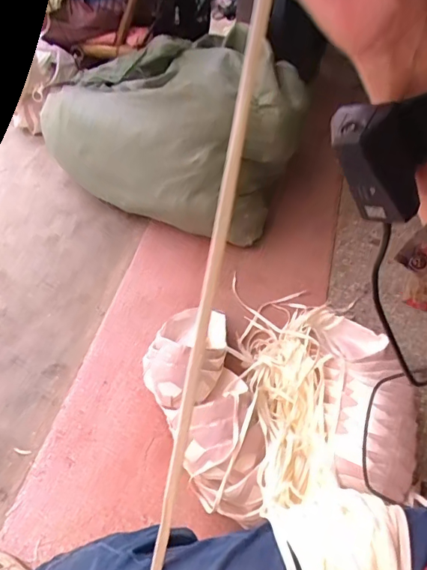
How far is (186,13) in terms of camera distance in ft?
4.48

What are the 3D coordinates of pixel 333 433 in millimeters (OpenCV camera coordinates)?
(210, 259, 800)

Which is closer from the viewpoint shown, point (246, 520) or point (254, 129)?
point (246, 520)

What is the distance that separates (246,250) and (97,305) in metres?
0.41

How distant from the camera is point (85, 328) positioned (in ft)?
3.55

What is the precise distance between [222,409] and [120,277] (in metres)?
0.52

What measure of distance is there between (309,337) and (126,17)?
3.562ft

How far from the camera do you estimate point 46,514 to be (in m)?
0.82

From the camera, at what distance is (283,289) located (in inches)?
47.99

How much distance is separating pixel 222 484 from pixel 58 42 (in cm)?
140.5

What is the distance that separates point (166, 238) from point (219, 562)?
0.92m

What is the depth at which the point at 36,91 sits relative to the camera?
145.0cm

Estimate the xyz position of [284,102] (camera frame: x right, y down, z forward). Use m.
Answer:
(0.163, -0.419, 1.051)

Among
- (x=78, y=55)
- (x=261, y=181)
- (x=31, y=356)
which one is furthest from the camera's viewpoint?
(x=78, y=55)

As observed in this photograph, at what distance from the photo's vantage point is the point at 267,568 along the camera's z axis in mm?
391

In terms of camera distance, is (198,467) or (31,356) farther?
(31,356)

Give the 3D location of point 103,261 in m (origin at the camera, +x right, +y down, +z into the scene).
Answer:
(-0.289, -0.062, 1.206)

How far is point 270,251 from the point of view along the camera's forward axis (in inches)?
48.39

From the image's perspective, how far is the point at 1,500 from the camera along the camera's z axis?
2.805 feet

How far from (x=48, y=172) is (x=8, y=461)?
91.5cm

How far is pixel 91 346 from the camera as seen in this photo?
1.04 meters

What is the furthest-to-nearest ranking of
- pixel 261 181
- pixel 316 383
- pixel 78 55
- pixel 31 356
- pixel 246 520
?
1. pixel 78 55
2. pixel 261 181
3. pixel 31 356
4. pixel 316 383
5. pixel 246 520

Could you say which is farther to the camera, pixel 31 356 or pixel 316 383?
pixel 31 356
